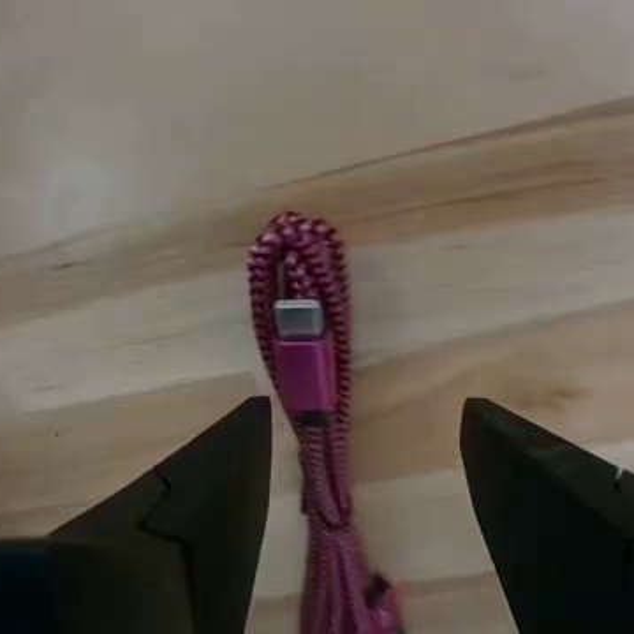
Q: How far the fingers are from the strap seen at (310, 353)?
A: Approx. 3.7 centimeters
